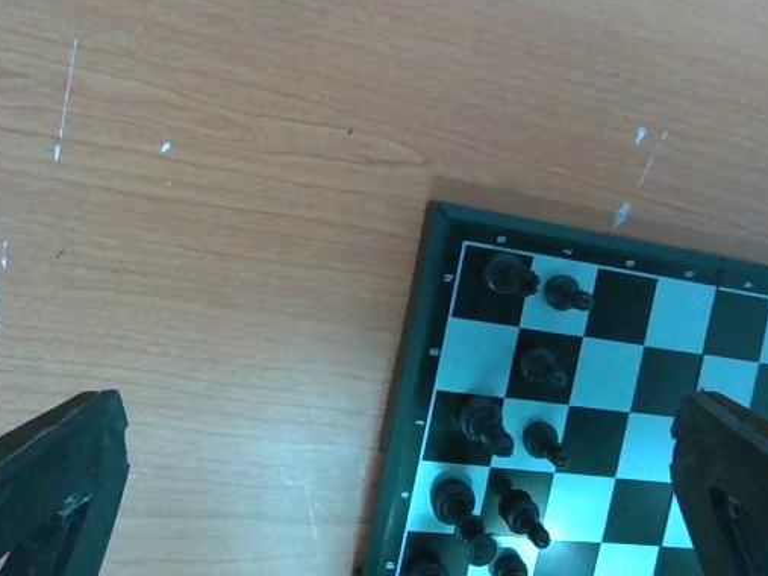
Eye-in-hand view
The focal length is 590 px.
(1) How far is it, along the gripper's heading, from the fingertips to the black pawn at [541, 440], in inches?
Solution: 4.8in
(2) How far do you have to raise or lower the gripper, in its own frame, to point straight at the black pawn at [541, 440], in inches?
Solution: 4.9in down
